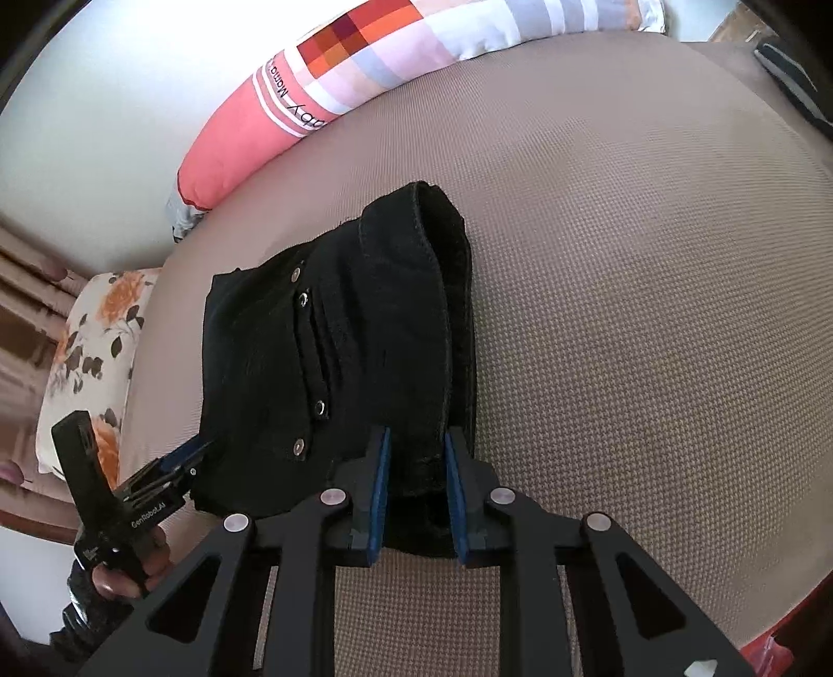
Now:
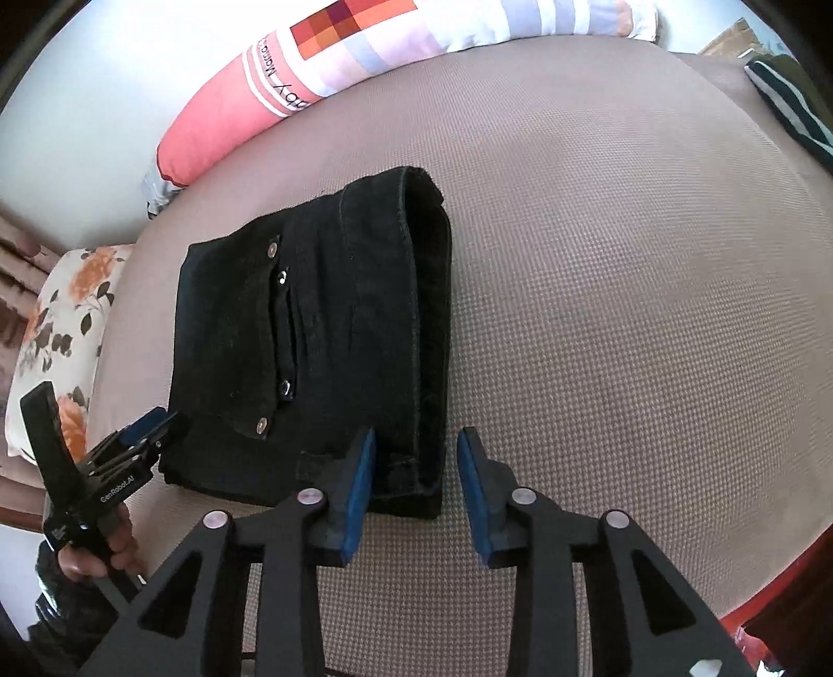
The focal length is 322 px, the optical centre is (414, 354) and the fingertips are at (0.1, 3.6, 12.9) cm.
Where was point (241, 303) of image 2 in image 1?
[268, 330]
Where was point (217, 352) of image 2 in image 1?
[246, 378]
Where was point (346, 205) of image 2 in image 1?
[366, 225]
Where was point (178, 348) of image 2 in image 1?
[207, 378]
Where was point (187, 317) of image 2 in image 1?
[214, 348]
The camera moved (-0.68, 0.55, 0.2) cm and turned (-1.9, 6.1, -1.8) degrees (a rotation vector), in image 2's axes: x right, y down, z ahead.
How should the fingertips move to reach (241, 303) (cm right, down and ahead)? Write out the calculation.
In image 1: (268, 330)
Lens distortion: too large to triangulate
Depth ≈ 20.1 cm
Right of the camera ≈ -12.2 cm
Down from the camera ≈ -3.6 cm
From the fingertips = (right, down, depth) - fingertips = (-12.2, -3.6, 20.1) - (0.1, 3.6, 12.9) = (-12.3, -7.2, 7.2) cm
Would the fingertips close on that exact spot? no
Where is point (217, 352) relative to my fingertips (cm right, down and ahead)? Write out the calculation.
In image 1: (246, 378)
Lens distortion: too large to triangulate
Depth ≈ 21.0 cm
Right of the camera ≈ -14.8 cm
Down from the camera ≈ -0.1 cm
From the fingertips = (right, down, depth) - fingertips = (-14.8, -0.1, 21.0) - (0.1, 3.6, 12.9) = (-14.9, -3.7, 8.1) cm
Would the fingertips close on that exact spot? no
